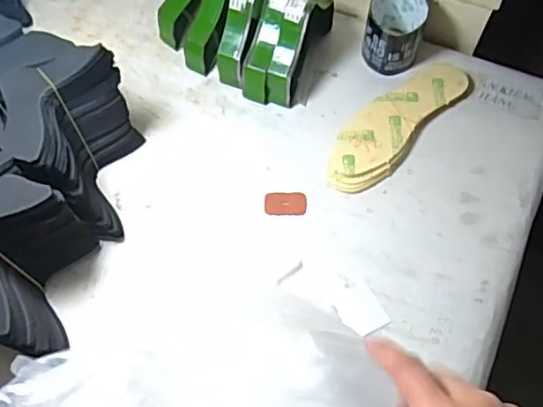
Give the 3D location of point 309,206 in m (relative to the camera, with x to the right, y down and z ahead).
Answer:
(0.046, 0.004, 0.686)

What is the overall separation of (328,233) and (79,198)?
0.278 metres

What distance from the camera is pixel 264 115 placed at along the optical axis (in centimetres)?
75.2

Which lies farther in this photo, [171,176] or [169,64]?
[169,64]

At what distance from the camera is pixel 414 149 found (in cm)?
73.0

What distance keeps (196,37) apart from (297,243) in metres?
0.304

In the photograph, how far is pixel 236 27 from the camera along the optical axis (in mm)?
731

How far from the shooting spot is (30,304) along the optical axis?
55.8 cm

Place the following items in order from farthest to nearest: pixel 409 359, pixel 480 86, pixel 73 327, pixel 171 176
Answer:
pixel 480 86 → pixel 171 176 → pixel 73 327 → pixel 409 359

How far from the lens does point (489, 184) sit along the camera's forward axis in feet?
2.317

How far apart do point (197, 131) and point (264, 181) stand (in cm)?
11.5

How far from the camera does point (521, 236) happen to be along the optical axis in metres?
0.672

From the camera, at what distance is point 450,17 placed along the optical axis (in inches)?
31.92

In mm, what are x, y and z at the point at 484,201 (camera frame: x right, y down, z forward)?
(255, -2, 693)

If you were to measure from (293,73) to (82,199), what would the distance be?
0.307 m

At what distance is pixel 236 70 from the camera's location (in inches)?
29.49

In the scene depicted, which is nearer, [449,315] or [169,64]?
[449,315]

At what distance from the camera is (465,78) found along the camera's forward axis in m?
0.768

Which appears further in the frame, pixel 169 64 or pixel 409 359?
pixel 169 64

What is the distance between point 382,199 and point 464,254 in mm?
113

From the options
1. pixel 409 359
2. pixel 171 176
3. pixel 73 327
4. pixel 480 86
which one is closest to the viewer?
pixel 409 359

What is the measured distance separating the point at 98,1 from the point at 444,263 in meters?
0.620

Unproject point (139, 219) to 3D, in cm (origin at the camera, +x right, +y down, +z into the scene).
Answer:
(-15.6, 2.0, 67.7)
